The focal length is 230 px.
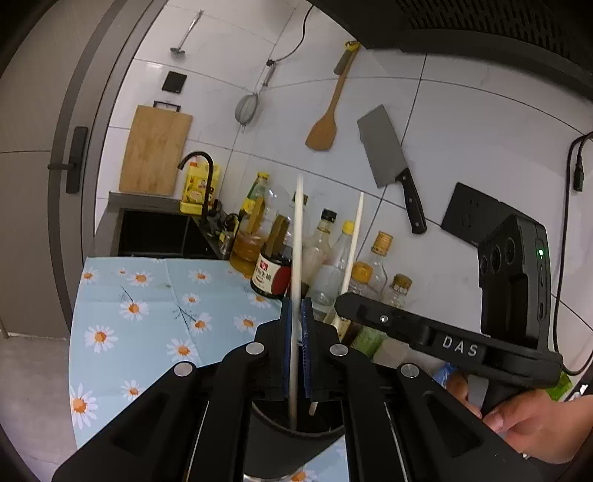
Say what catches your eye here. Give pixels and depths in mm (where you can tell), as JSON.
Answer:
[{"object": "cutting board", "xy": [153, 149], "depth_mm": 736}, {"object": "sink", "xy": [155, 233], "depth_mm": 830}, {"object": "cleaver", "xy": [389, 159], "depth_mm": 407}, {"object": "white chopstick", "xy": [297, 237]}, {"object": "blue daisy-print cloth", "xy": [141, 307], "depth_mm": 346}, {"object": "black utensil cup", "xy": [296, 437], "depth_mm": 109}]

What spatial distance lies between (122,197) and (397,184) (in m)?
0.979

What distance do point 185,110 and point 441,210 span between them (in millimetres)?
976

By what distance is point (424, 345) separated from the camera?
103 mm

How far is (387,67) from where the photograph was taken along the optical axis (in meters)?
0.401

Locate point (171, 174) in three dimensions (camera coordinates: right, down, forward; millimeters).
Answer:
(-540, -317, 837)

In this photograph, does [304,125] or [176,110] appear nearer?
[304,125]

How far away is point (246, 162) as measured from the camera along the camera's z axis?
33.73 inches

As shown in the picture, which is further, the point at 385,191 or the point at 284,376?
the point at 385,191

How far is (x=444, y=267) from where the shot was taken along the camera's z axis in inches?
13.28

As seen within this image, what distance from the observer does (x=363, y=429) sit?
0.147ft

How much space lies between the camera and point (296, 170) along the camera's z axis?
2.069 feet

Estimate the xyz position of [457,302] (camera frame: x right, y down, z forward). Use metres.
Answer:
(0.273, 0.093, 0.315)

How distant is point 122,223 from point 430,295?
919mm

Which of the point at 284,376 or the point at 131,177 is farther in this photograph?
the point at 131,177

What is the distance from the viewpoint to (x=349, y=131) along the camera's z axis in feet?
1.621

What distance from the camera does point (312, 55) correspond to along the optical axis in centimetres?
59.7

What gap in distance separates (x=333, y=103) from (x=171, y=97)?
0.676m
